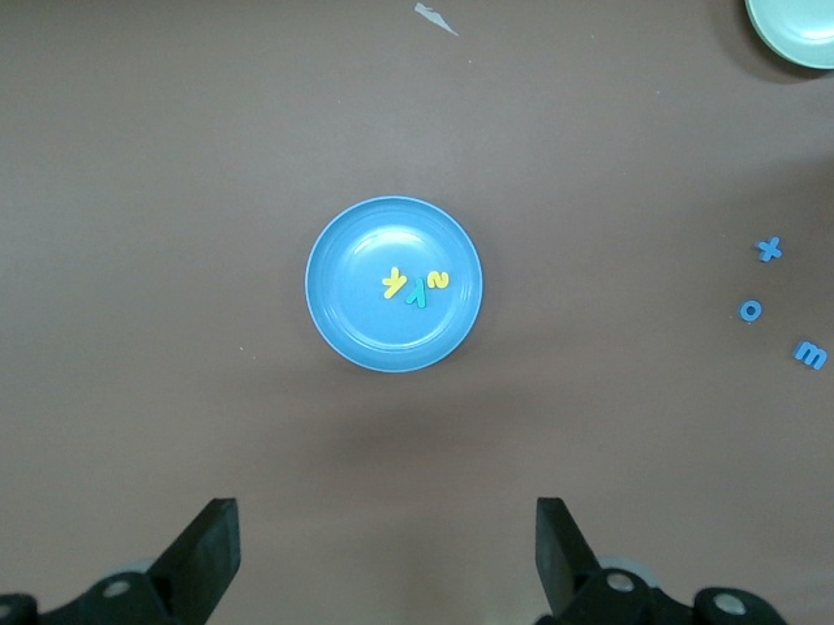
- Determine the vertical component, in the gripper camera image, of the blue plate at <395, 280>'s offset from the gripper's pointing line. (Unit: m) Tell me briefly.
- Estimate: 0.069 metres up.
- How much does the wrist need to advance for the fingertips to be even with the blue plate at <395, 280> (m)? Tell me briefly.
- 0.425 metres in the pointing direction.
